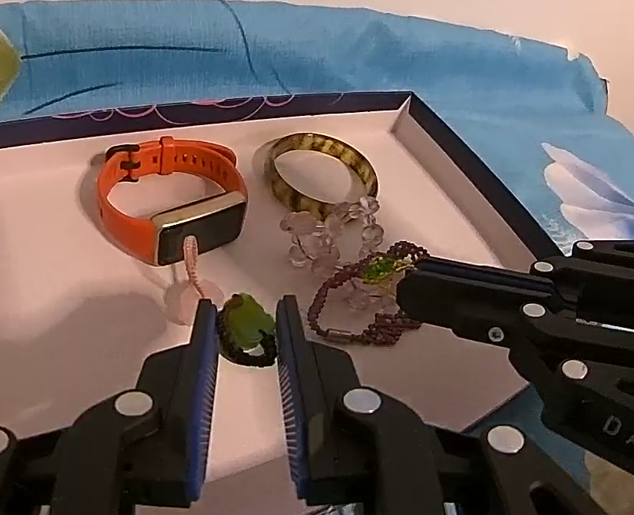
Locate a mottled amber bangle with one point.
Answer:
(325, 177)

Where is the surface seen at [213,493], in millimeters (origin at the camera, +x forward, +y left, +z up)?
(140, 31, -79)

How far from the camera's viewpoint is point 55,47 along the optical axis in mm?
231

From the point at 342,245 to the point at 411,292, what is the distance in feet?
0.196

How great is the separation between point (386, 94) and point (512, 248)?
0.121 m

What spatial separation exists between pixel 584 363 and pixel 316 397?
0.237 ft

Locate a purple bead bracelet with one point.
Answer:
(355,311)

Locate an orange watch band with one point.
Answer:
(175, 196)

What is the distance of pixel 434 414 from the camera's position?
182 millimetres

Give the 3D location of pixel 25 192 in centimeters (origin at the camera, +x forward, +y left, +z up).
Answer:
(18.3, 13.1, 2.7)

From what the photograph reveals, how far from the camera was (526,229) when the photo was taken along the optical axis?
0.800 ft

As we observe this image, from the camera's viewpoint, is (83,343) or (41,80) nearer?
(83,343)

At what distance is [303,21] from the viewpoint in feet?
1.006

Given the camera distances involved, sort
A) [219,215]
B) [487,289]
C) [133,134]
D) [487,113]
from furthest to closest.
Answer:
[487,113] > [133,134] > [219,215] > [487,289]

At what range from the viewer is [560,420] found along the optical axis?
107 mm

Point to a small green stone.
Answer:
[246, 317]

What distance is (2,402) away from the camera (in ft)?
0.423

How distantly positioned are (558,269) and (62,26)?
0.285 metres

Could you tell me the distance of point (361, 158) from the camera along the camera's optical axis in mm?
262

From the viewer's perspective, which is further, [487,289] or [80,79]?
[80,79]

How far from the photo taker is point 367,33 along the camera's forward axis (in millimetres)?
337
